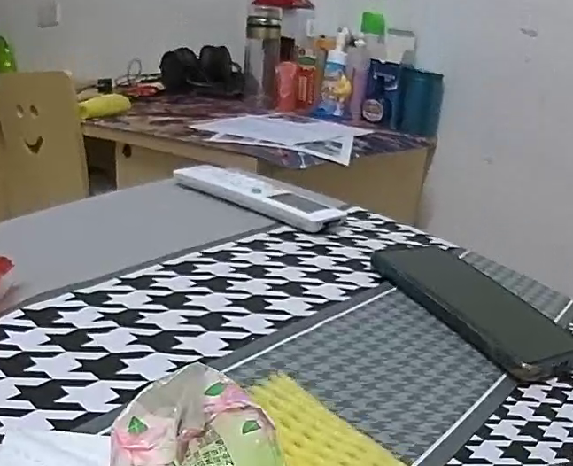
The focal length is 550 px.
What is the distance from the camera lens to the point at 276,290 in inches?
14.25

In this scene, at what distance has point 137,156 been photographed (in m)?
0.931

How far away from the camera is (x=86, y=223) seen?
449 mm

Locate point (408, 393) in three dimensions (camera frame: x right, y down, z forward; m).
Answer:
(0.064, 0.080, 0.269)

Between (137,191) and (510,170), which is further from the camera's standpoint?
(510,170)

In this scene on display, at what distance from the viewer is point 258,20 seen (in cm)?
117.1

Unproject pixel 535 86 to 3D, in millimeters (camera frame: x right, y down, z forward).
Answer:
(501, -333, 1018)

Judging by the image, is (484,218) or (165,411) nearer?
(165,411)

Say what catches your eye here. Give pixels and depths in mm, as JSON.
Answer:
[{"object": "table", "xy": [83, 323], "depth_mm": 298}]

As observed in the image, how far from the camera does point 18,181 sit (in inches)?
46.40

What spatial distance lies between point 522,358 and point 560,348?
0.138 ft

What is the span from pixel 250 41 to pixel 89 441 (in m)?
1.154

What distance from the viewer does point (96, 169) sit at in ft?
3.582

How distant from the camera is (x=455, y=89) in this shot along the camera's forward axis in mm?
1128

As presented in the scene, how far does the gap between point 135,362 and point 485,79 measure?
1.039m

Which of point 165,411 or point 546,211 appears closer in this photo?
point 165,411

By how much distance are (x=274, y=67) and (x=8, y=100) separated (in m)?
0.597

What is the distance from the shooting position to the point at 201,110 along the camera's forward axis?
1.107m
